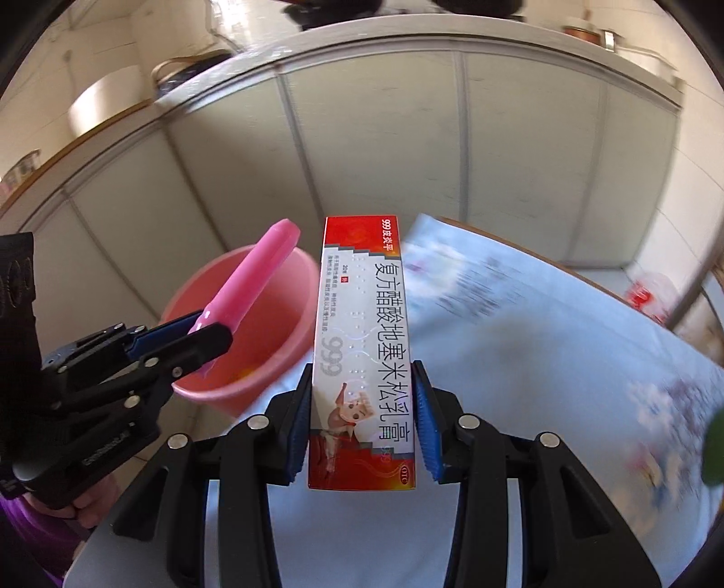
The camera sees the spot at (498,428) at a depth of 17.3 centimeters.
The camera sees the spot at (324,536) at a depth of 14.0 centimeters.
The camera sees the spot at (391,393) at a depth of 10.4 centimeters.
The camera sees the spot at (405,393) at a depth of 10.3 centimeters.
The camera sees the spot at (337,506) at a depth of 15.5 centimeters.
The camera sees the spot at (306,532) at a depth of 14.3 centimeters.
